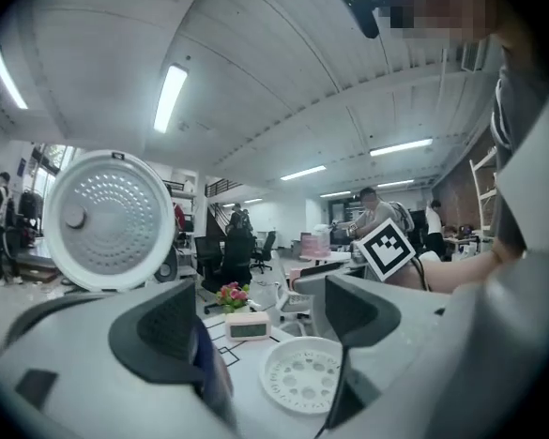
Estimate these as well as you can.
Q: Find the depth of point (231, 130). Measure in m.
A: approximately 2.289 metres
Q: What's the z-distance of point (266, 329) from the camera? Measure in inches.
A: approximately 14.6 inches
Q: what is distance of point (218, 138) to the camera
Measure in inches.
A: approximately 97.0 inches
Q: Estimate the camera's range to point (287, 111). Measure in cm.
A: approximately 188.6 centimetres
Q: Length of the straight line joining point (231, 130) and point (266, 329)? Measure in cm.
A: approximately 288.4 centimetres
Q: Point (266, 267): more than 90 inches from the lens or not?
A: yes
